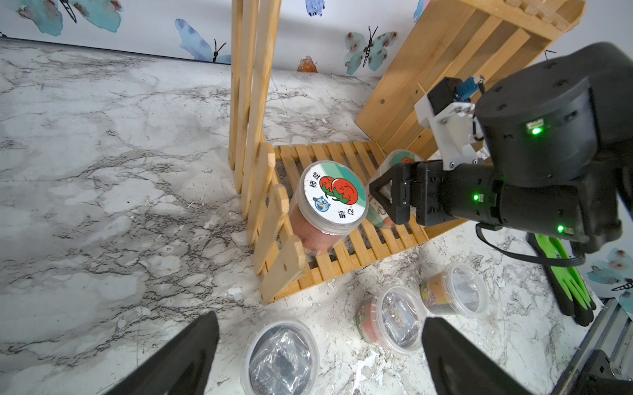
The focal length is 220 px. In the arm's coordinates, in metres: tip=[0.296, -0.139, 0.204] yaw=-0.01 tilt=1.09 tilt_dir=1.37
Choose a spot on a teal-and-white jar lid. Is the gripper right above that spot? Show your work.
Teal-and-white jar lid: at (331, 198)
Spot straight below the gripper: (269, 342)
Offset right in the picture ≈ 0.043 m
Offset up in the picture ≈ 0.122 m
Picture right, in the arm's axes = (cos(yaw), sin(yaw)) = (cos(-0.01), sin(-0.01)) = (1.000, -0.010)
Picture up, in the arm's axes = (-sin(yaw), cos(yaw)) = (0.010, 1.000)
Move = offset right * picture right + offset up * picture up = 0.043 * (1.000, -0.010) + 0.122 * (0.010, 1.000) = (0.044, 0.122) m
Target = tip + move = (0.296, -0.139) + (0.044, 0.122) = (0.340, -0.017) m
Length of the move = sqrt(0.044^2 + 0.122^2) = 0.130 m
Lined up (within 0.02 m)? 0.130 >= 0.02, so no
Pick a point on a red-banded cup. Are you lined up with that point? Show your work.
Red-banded cup: at (391, 320)
Spot straight below the gripper: (269, 342)
Offset right in the picture ≈ 0.134 m
Offset up in the picture ≈ 0.022 m
Picture right, in the arm's axes = (cos(yaw), sin(yaw)) = (cos(-0.01), sin(-0.01)) = (1.000, -0.010)
Picture up, in the arm's axes = (-sin(yaw), cos(yaw)) = (0.010, 1.000)
Move = offset right * picture right + offset up * picture up = 0.134 * (1.000, -0.010) + 0.022 * (0.010, 1.000) = (0.134, 0.021) m
Target = tip + move = (0.296, -0.139) + (0.134, 0.021) = (0.430, -0.118) m
Length of the move = sqrt(0.134^2 + 0.021^2) = 0.136 m
Lined up (within 0.02 m)? 0.136 >= 0.02, so no
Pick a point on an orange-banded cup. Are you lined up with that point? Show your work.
Orange-banded cup: at (453, 291)
Spot straight below the gripper: (269, 342)
Offset right in the picture ≈ 0.236 m
Offset up in the picture ≈ 0.058 m
Picture right, in the arm's axes = (cos(yaw), sin(yaw)) = (cos(-0.01), sin(-0.01)) = (1.000, -0.010)
Picture up, in the arm's axes = (-sin(yaw), cos(yaw)) = (0.010, 1.000)
Move = offset right * picture right + offset up * picture up = 0.236 * (1.000, -0.010) + 0.058 * (0.010, 1.000) = (0.237, 0.056) m
Target = tip + move = (0.296, -0.139) + (0.237, 0.056) = (0.533, -0.083) m
Length of the move = sqrt(0.237^2 + 0.056^2) = 0.244 m
Lined up (within 0.02 m)? 0.244 >= 0.02, so no
